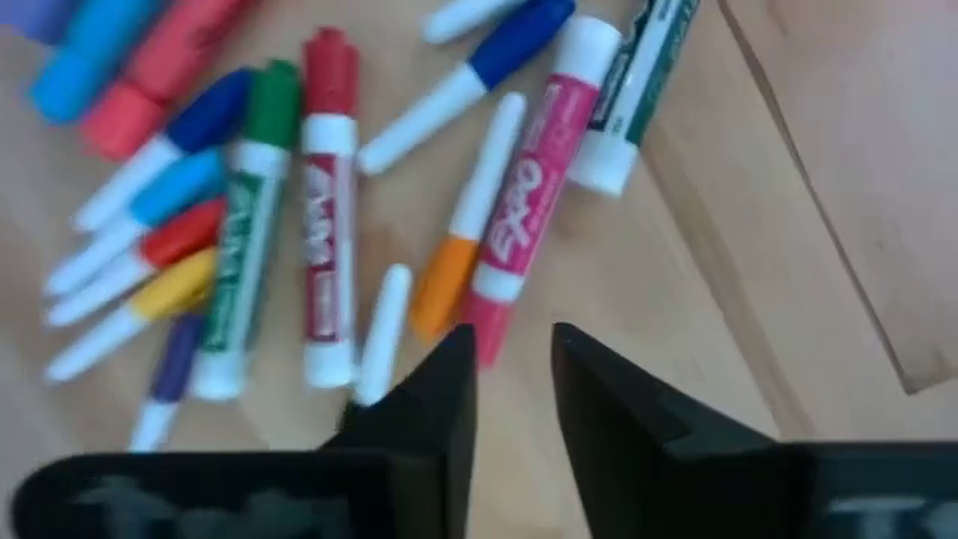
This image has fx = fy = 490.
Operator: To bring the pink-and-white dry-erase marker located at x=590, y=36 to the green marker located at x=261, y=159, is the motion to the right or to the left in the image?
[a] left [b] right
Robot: [a] left
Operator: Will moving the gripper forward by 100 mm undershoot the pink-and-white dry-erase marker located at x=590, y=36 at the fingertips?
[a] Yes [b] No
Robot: [b] No
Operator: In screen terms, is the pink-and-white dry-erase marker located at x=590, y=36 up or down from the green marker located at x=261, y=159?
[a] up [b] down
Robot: [a] up
